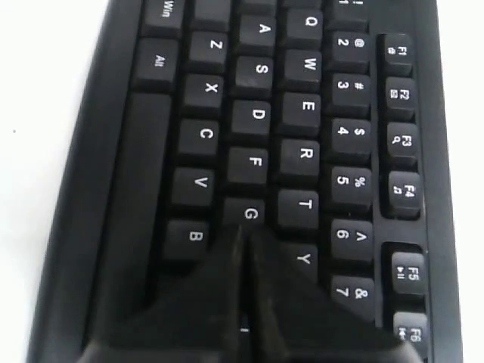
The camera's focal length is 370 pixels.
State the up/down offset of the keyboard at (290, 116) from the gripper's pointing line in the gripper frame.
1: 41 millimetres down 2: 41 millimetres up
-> 2
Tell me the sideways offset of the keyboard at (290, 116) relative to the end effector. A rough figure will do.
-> 17 millimetres to the right
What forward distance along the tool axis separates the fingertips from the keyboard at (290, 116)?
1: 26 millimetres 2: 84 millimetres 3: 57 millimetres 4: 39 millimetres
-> 4
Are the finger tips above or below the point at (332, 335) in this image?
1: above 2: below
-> 1
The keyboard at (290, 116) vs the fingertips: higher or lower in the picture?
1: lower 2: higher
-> 2
